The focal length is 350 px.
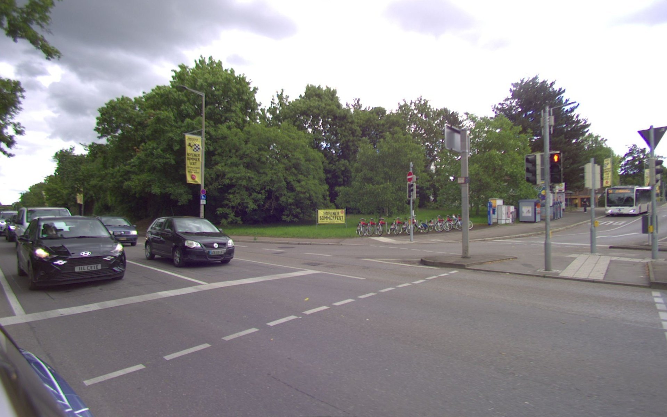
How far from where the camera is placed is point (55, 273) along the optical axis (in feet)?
22.2

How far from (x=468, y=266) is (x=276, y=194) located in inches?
1021

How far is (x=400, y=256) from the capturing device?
12.9 metres

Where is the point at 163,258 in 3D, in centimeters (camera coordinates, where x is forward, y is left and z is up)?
(1158, 550, -167)

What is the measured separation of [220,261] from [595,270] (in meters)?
10.5

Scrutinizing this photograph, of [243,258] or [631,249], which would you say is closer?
[243,258]

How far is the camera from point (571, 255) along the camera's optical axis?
1178 centimetres

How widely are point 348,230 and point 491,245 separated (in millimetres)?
9556

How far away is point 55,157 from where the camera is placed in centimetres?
5480

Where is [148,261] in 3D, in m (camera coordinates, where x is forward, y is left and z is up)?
(10.98, 5.68, -1.66)

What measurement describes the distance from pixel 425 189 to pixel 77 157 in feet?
175

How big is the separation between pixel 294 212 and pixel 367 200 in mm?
11358

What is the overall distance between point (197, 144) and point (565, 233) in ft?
85.9

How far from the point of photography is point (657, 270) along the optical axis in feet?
27.8

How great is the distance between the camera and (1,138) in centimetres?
1881

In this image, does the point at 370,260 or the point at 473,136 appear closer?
the point at 370,260

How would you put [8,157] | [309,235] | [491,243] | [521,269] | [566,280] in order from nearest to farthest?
1. [566,280]
2. [521,269]
3. [491,243]
4. [309,235]
5. [8,157]

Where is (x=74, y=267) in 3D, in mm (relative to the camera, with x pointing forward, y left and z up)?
(6911, 5058, -1158)

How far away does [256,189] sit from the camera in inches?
1100

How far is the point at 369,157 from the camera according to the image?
90.1 feet

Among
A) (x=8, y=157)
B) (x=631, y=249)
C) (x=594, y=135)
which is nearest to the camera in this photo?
(x=631, y=249)

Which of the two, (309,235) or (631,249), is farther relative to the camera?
(309,235)

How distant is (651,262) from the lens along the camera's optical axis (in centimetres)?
983
